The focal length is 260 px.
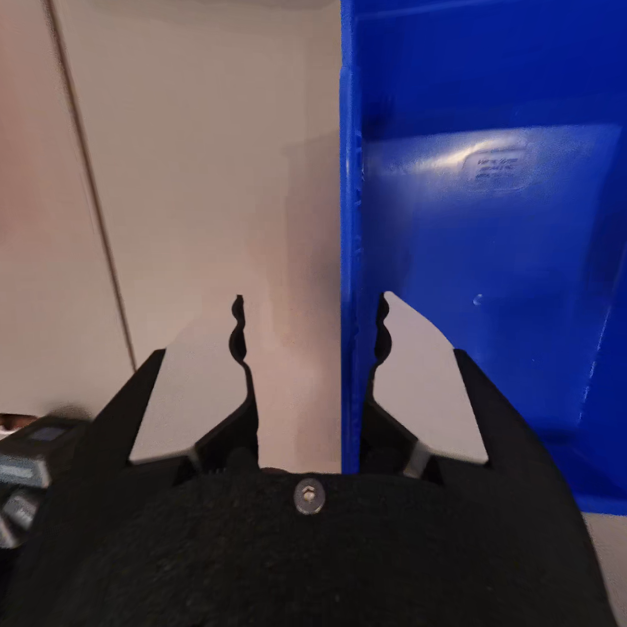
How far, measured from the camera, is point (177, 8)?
181 mm

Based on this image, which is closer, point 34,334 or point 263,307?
point 263,307

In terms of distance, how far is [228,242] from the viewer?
222mm

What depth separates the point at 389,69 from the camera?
14.2 cm

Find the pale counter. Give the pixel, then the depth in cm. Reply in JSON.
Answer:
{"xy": [203, 203], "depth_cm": 21.5}

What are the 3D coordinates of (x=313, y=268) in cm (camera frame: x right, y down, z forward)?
(0.0, -3.7, 21.9)

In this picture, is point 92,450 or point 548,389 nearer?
point 92,450

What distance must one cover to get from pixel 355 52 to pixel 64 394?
435 millimetres

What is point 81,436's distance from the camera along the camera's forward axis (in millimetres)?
312

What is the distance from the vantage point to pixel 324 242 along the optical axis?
0.694 ft

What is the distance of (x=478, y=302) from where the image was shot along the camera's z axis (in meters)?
0.208

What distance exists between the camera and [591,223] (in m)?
0.184

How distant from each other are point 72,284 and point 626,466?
501 mm

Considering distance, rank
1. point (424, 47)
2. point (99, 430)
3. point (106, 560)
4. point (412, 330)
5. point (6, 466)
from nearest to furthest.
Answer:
point (106, 560) → point (99, 430) → point (412, 330) → point (424, 47) → point (6, 466)

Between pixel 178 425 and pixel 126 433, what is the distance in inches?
0.47

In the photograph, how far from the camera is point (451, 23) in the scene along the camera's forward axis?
117 mm

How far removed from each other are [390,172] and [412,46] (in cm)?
6.9

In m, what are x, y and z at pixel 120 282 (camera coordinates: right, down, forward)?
(-0.179, -0.028, 0.245)
